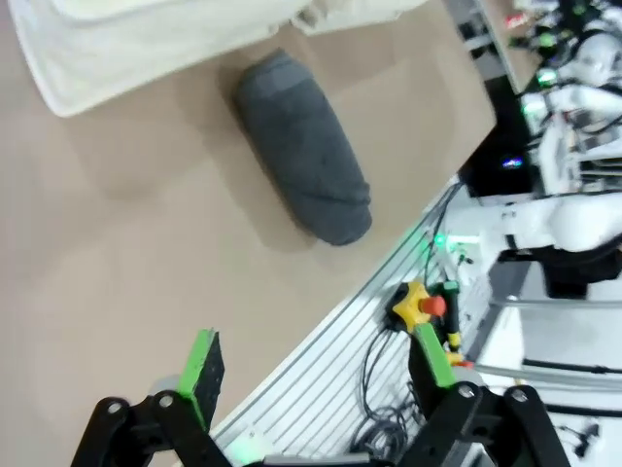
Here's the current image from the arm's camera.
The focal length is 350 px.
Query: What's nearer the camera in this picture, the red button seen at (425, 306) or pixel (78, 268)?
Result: pixel (78, 268)
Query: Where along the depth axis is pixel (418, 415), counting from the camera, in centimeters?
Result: approx. 75.4 centimeters
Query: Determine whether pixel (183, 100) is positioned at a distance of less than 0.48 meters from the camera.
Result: yes
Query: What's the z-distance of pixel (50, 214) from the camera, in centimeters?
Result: approx. 23.5 centimeters
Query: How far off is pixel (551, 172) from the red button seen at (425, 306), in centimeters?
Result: approx. 160.5 centimeters
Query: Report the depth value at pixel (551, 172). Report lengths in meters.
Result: approx. 1.661 meters
